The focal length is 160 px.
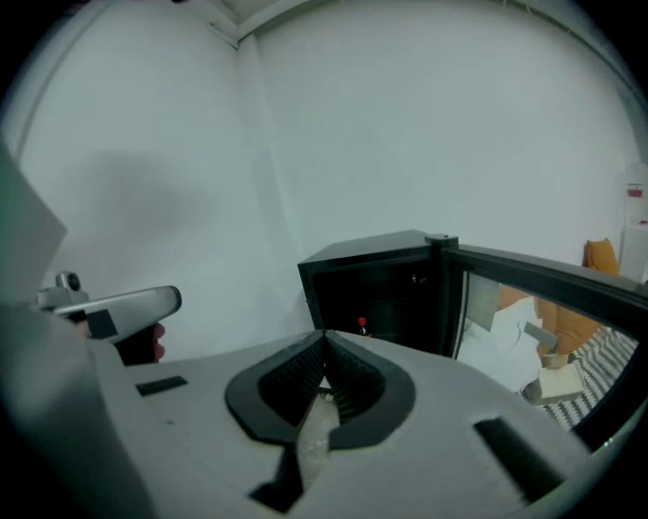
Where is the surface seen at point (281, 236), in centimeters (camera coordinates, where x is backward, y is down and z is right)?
(-76.5, -11.5, -21.7)

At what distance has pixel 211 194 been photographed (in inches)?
20.44

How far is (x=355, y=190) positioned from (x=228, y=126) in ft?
2.447

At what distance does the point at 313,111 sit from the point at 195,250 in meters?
0.819

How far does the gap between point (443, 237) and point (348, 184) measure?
0.483 m

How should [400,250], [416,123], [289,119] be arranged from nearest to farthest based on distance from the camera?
[400,250] → [416,123] → [289,119]

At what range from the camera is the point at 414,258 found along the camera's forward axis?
33.0 cm

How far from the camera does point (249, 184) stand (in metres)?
0.717

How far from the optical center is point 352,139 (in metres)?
0.593

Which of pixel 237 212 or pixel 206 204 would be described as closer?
pixel 206 204

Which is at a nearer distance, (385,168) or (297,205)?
(385,168)

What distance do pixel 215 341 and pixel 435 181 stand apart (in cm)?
107.0

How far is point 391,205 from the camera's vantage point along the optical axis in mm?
626

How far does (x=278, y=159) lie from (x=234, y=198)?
0.302m

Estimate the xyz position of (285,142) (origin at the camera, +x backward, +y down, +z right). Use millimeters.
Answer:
(-669, -595, -198)

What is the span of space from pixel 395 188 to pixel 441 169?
22.8 centimetres

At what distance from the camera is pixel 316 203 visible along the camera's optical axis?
27.82 inches

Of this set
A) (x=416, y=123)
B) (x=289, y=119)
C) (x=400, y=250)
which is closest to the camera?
(x=400, y=250)

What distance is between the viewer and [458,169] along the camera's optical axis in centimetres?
49.6

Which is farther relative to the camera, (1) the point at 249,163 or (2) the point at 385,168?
(1) the point at 249,163

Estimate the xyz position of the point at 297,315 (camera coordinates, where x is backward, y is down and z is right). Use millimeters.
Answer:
(-837, 312, -146)

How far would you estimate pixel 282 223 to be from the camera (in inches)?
29.64

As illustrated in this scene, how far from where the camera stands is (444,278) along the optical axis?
281 mm
